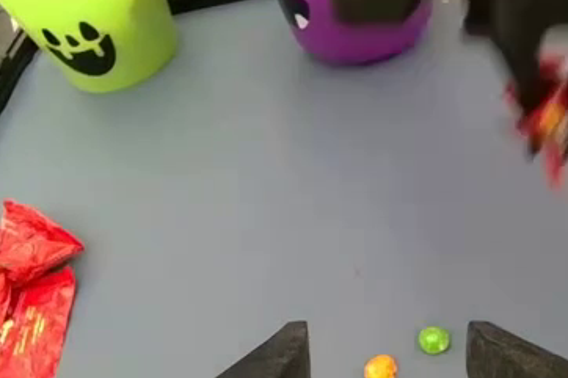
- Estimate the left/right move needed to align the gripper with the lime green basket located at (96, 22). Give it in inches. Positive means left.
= 8.3
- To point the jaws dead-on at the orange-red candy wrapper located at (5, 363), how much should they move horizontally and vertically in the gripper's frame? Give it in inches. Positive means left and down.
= [8.2, 3.9]
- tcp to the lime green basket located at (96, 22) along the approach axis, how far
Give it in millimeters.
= 355
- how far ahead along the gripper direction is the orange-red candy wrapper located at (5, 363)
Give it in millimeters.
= 162
